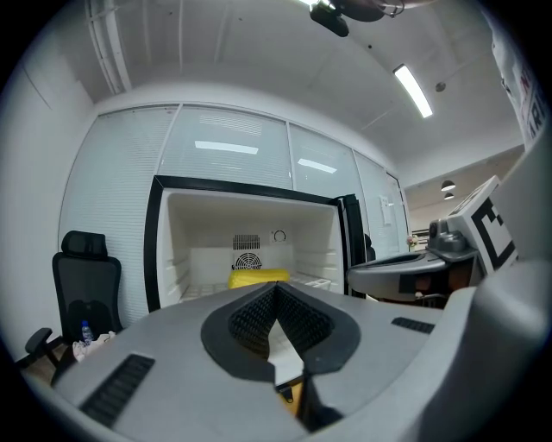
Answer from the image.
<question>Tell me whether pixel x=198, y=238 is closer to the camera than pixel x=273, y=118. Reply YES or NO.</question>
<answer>YES</answer>
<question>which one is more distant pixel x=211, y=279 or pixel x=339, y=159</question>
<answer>pixel x=339, y=159</answer>
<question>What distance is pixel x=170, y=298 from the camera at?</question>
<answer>0.150 metres</answer>
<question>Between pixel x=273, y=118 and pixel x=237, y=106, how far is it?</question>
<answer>0.389 metres</answer>
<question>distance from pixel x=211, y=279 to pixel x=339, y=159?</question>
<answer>1.730 metres</answer>
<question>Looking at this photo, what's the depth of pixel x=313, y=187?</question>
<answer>1.161 metres</answer>
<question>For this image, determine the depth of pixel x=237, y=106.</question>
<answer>1.018 metres</answer>
